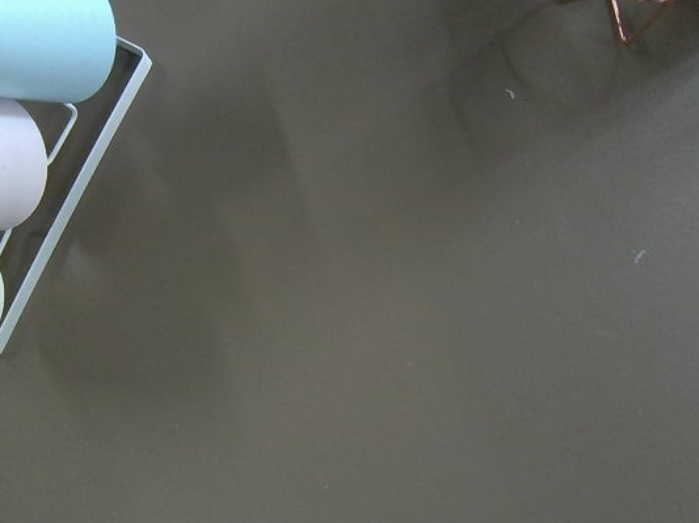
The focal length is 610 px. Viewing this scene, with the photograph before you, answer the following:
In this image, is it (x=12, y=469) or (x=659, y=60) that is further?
(x=659, y=60)

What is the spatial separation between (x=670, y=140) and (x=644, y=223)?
0.060m

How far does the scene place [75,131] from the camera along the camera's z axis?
409mm

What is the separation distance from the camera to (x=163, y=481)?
386mm

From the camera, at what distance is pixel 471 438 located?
0.391m

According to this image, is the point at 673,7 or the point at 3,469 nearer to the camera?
the point at 3,469

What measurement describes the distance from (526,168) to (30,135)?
300 mm

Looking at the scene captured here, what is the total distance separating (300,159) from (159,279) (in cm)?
12.5

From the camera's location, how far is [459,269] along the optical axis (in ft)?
1.328

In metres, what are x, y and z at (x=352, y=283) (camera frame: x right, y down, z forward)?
(0.002, 0.015, 0.403)

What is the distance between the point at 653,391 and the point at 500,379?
98 millimetres

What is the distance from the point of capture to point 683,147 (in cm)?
41.6

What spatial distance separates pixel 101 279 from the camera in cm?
40.2

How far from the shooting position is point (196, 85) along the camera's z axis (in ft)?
1.376

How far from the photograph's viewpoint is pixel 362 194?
1.347ft

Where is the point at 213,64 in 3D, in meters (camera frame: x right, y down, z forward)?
(-0.094, -0.135, 0.421)

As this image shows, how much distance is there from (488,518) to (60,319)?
1.007 ft

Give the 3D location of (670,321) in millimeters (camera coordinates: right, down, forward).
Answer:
(208, 39, 401)

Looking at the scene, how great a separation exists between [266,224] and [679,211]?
0.897 feet

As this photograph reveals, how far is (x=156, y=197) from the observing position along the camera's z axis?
1.344 ft
